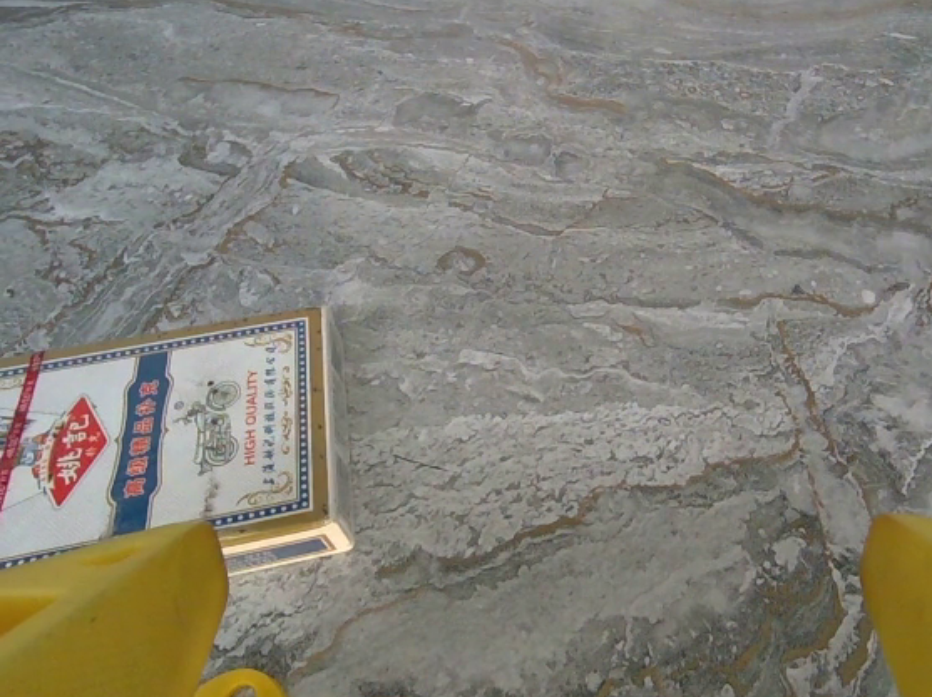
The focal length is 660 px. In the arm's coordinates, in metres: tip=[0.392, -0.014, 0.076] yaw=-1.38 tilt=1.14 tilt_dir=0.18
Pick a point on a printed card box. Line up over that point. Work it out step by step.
Printed card box: pixel (169, 430)
Spot straight below the gripper: (543, 648)
Error right in the picture ≈ -0.084 m
Error up in the picture ≈ 0.042 m
Picture right, in the arm's axes = (cos(yaw), sin(yaw)) = (cos(-1.38), sin(-1.38)) = (0.190, -0.982)
Picture up, in the arm's axes = (-sin(yaw), cos(yaw)) = (0.982, 0.190)
Move = error right * picture right + error up * picture up = -0.084 * (0.190, -0.982) + 0.042 * (0.982, 0.190) = (0.025, 0.090) m
Target = tip + move = (0.392, -0.014) + (0.025, 0.090) = (0.417, 0.076) m
Length of the move = sqrt(0.025^2 + 0.090^2) = 0.093 m
Already lined up (within 0.02 m)? 0.093 >= 0.02, so no
